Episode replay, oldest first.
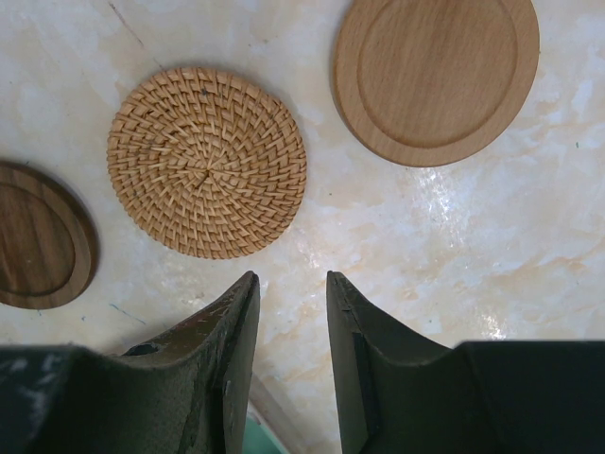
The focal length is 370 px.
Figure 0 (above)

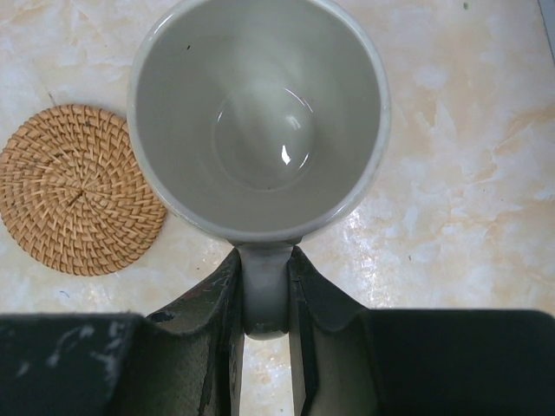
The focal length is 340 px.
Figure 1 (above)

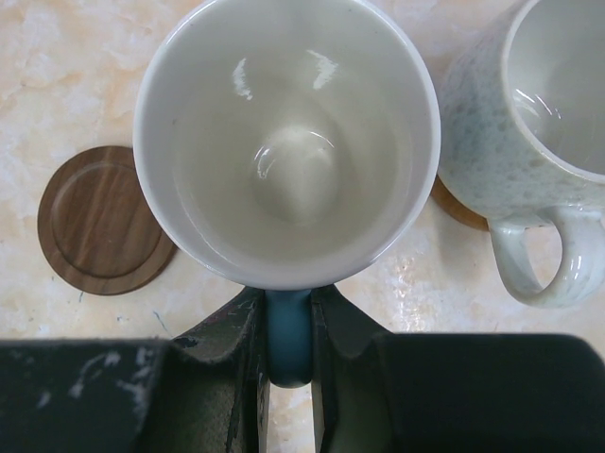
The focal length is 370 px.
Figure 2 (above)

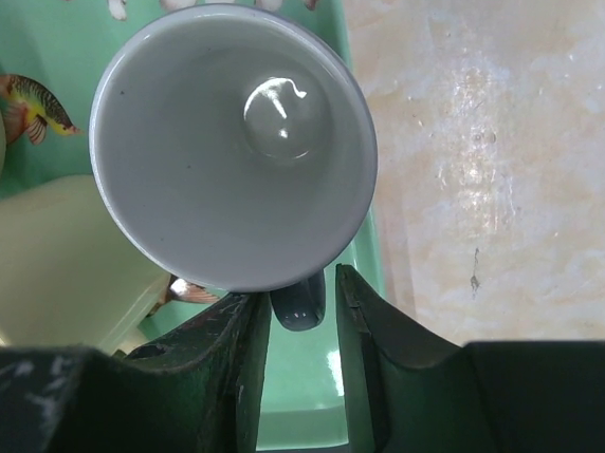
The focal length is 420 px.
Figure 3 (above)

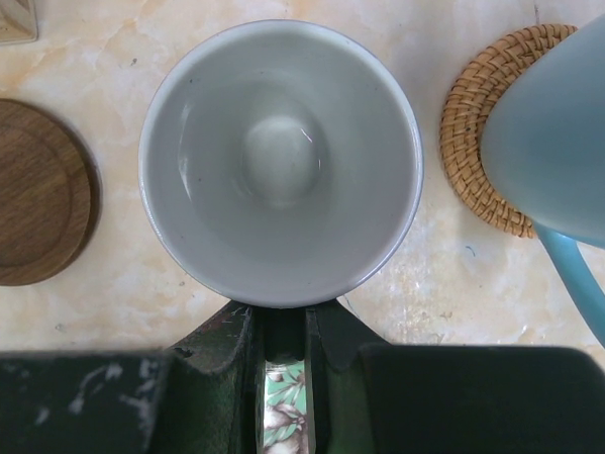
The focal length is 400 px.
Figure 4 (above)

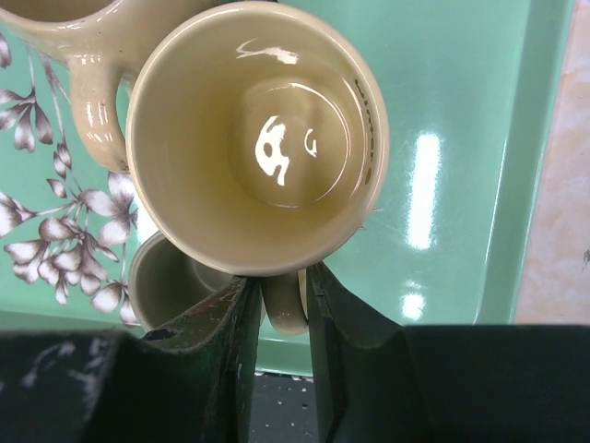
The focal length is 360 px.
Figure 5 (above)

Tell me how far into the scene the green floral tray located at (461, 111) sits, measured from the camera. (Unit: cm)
18.7
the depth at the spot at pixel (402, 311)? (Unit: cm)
21.2
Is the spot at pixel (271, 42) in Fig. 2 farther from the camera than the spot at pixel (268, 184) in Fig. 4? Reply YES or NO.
NO.
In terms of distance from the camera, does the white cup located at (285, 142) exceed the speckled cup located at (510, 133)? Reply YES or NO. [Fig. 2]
YES.
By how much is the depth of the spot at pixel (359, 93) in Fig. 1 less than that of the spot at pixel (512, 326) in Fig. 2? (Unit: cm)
8.8
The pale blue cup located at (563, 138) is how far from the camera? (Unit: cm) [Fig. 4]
11.9
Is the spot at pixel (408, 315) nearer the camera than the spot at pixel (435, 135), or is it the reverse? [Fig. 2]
spot at pixel (435, 135)
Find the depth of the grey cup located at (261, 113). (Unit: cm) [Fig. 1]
15.2
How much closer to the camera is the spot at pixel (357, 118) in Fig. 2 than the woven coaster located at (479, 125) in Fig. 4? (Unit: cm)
5.8
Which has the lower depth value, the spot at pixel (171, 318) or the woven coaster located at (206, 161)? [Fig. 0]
woven coaster located at (206, 161)
